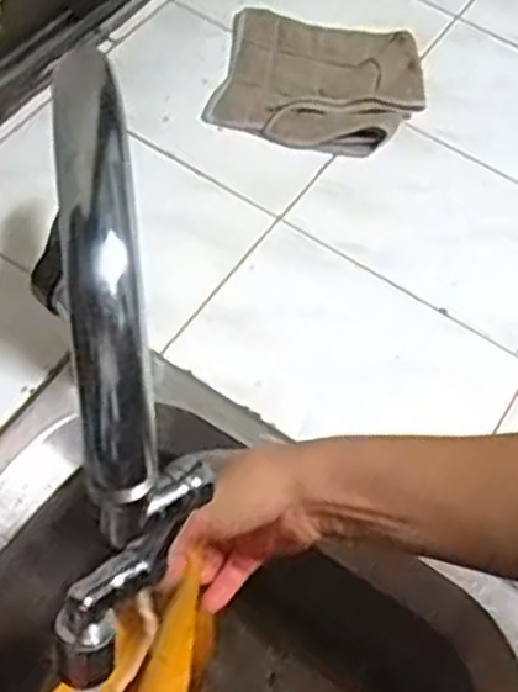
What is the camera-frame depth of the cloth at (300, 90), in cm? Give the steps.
Opposite edges: (225, 73), (425, 105)
True size across the line of sight ≈ 17.2 cm
Size in the image = √((425 - 225)² + (105 - 73)²) = 203 px
Focal length ≈ 920 px
Distance from the camera = focal length · true size / size in the image = 920 · 17.2 / 203 = 78.0 cm
